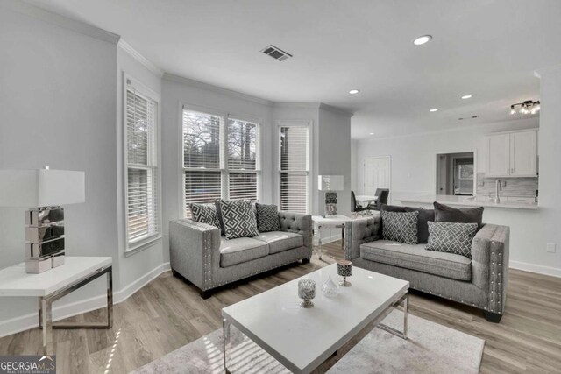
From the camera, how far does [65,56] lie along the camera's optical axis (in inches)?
89.8

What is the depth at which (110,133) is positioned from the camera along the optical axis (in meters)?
2.53

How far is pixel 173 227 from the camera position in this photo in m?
3.25

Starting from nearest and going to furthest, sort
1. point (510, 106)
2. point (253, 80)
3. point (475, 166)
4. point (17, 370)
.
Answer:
point (17, 370) → point (253, 80) → point (510, 106) → point (475, 166)

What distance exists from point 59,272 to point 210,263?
4.05 ft

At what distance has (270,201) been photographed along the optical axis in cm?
468

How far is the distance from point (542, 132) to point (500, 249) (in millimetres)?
2302

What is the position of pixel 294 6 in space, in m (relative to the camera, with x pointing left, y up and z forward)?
(-0.11, 1.45, 2.04)

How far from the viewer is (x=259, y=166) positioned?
4.50 m

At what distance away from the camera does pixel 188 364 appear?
1.73 meters

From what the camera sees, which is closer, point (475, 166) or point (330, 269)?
point (330, 269)

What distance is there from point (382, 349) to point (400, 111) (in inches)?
185

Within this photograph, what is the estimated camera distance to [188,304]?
2566 mm

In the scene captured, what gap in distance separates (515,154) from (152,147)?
7368mm

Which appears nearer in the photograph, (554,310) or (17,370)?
(17,370)

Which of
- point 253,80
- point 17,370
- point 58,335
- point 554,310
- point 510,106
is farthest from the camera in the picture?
point 510,106

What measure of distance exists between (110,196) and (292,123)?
3.15 m

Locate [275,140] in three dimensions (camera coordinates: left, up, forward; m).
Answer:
(0.09, 0.86, 4.68)

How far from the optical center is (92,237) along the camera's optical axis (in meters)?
2.44

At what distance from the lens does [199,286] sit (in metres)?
2.70

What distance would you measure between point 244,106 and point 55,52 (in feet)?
8.15

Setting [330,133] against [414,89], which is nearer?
[414,89]

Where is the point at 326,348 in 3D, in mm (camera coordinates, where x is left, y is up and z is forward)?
(-229, -802, 1262)
